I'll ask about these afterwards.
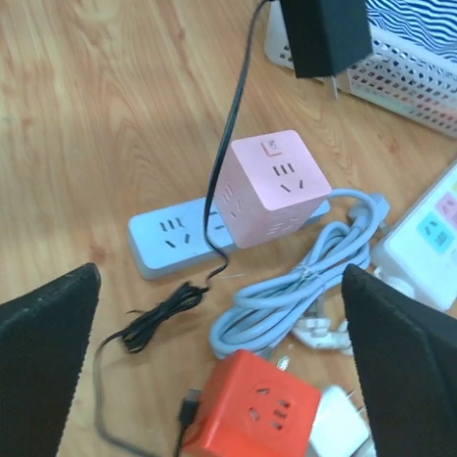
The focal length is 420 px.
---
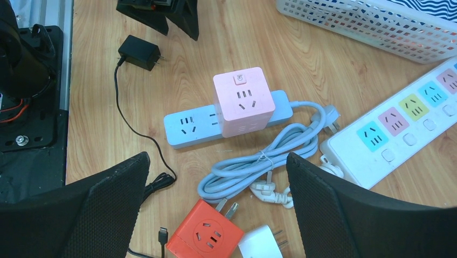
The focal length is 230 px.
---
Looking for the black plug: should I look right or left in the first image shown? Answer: right
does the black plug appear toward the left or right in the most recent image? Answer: left
